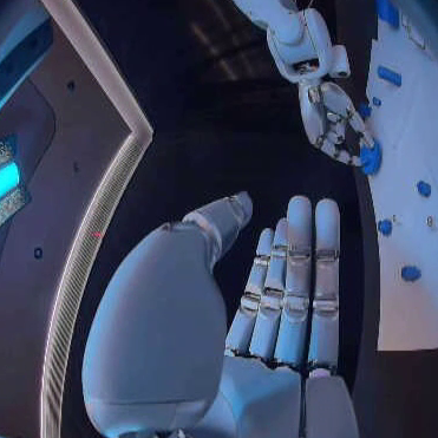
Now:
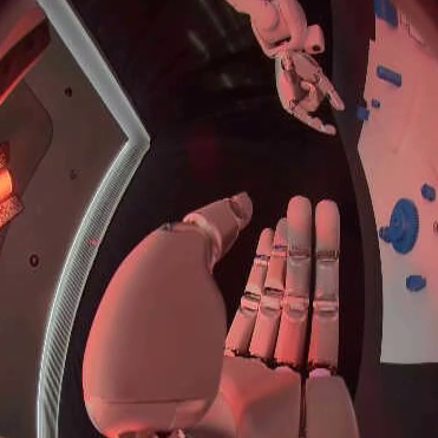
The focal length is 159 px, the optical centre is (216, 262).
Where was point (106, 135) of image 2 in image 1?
[110, 128]
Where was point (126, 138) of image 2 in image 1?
[130, 131]
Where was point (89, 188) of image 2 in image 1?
[92, 181]
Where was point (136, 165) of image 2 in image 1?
[139, 158]
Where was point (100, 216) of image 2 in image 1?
[103, 209]
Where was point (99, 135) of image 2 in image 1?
[102, 128]
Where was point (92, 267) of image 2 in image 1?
[95, 259]
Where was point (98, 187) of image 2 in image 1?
[101, 180]
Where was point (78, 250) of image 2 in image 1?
[81, 243]
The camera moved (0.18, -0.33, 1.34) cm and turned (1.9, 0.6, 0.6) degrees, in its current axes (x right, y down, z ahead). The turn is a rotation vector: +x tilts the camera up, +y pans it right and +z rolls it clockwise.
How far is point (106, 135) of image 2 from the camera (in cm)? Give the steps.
In image 1: (110, 128)
Lens distortion: too large to triangulate
Depth ~ 115.2 cm
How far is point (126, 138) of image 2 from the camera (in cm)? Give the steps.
In image 1: (130, 131)
Lens distortion: too large to triangulate
Depth ~ 130.9 cm
